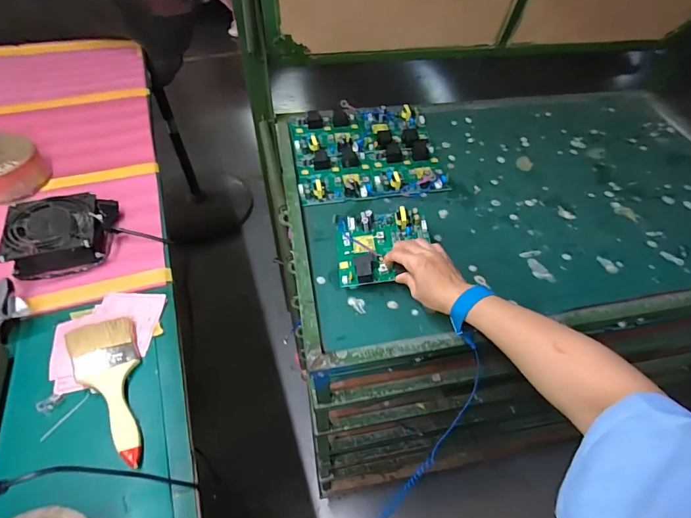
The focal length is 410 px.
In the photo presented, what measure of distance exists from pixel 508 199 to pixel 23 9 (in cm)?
119.5

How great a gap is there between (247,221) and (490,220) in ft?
3.841

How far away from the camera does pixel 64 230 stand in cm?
63.1

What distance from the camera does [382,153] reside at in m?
0.734

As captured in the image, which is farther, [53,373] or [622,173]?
[622,173]

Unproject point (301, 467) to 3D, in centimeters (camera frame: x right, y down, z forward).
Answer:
(-12.3, 59.4, 115.1)

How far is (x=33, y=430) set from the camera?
49.3 cm

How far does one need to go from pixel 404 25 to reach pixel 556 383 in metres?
0.690

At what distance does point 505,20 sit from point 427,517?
3.763 ft

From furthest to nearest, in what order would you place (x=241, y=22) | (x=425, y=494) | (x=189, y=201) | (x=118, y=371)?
(x=189, y=201)
(x=425, y=494)
(x=241, y=22)
(x=118, y=371)

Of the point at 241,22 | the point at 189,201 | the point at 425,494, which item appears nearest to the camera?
the point at 241,22

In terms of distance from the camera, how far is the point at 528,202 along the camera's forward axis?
2.214ft

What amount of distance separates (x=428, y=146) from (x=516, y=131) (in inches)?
7.65

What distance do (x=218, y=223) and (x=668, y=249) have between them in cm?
151.3

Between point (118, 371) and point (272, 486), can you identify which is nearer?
point (118, 371)

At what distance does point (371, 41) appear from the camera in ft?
2.619

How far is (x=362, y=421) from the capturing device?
662 millimetres

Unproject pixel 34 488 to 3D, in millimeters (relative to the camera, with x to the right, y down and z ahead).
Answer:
(-360, 268, 488)

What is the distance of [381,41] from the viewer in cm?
79.2

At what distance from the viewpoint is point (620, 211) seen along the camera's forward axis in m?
0.654

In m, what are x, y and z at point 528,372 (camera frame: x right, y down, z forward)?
(0.175, 0.108, 0.373)

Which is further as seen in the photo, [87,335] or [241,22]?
[241,22]

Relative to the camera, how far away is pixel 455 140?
775 millimetres
